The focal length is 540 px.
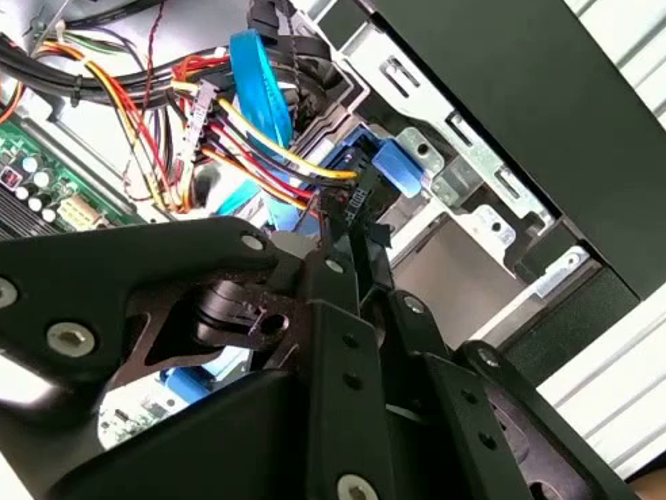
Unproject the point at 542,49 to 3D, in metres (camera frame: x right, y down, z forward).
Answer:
(0.057, -0.054, 0.150)

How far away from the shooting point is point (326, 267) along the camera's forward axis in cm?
12.3

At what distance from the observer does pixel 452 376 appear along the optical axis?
0.100 meters

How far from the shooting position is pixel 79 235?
8.6 cm

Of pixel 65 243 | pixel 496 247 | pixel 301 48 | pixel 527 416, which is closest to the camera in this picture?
pixel 65 243

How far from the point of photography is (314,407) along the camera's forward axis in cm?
7.4

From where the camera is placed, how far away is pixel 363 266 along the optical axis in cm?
14.4

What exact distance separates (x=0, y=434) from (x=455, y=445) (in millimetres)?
64

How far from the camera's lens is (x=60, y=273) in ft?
0.250

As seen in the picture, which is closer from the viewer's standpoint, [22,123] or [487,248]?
[487,248]

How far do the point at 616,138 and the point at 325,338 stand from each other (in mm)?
119

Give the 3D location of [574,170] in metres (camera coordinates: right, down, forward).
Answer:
(0.071, -0.023, 0.161)

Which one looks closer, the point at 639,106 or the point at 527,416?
the point at 527,416

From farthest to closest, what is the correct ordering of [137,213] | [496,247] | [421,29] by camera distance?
1. [137,213]
2. [496,247]
3. [421,29]

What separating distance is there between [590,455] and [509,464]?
30 millimetres

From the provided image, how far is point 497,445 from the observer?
8.5 cm

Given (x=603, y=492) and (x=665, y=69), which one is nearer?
(x=603, y=492)

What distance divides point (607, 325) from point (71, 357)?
0.167 metres

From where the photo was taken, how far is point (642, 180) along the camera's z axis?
16.4 centimetres

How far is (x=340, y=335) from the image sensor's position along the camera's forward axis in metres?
0.092

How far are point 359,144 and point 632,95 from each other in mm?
81

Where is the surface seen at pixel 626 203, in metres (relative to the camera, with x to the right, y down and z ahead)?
(0.088, -0.014, 0.166)

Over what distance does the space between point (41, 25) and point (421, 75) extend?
7.49 inches
